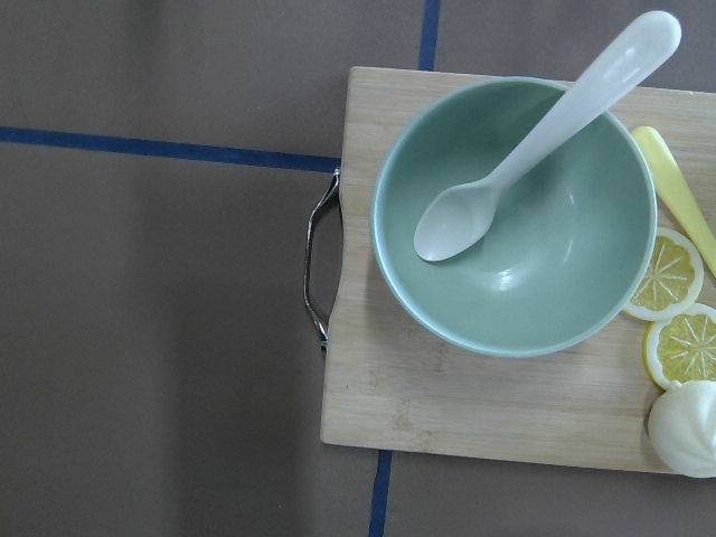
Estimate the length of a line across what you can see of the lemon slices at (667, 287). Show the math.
Real size ~ 5.4 cm
Endpoints: (653, 320), (688, 240)
Size in the image = sqrt((688 - 653)**2 + (320 - 240)**2) = 87 px
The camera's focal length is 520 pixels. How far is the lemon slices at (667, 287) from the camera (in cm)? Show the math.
Depth = focal length * real size / size in the image = 520 * 5.4 / 87 = 32.3 cm
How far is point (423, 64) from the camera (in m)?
0.334
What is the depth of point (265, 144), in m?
0.338
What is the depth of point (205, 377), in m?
0.346
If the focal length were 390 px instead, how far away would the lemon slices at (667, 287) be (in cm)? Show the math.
Depth = focal length * real size / size in the image = 390 * 5.4 / 87 = 24.2 cm
